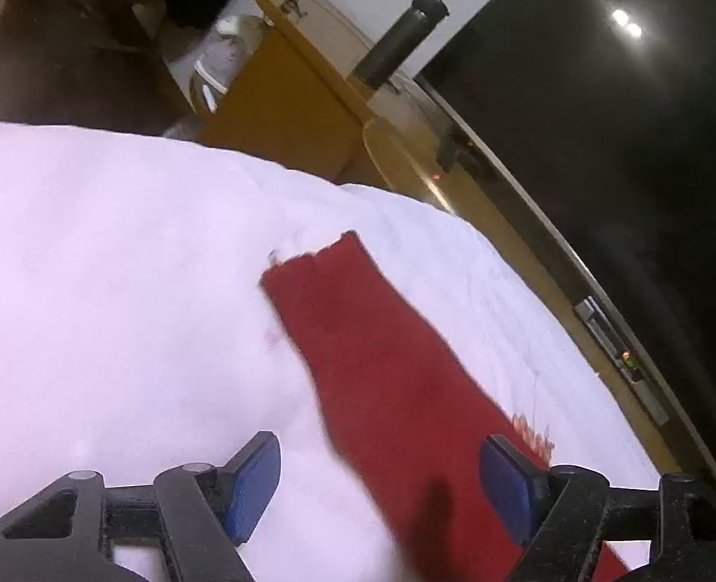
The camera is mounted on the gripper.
the sheet at pixel 33,293 camera depth (mm) = 140
lens-to-pixel 39,423 distance (mm) = 118
direct distance the large dark TV at pixel 692,175–the sheet at pixel 33,293 (mm) = 888
farther from lens, pixel 32,93 or the large dark TV at pixel 692,175 = pixel 32,93
pixel 603,251 vs pixel 140,421 nearer camera = pixel 140,421
closer: pixel 210,534 or pixel 314,161 = pixel 210,534
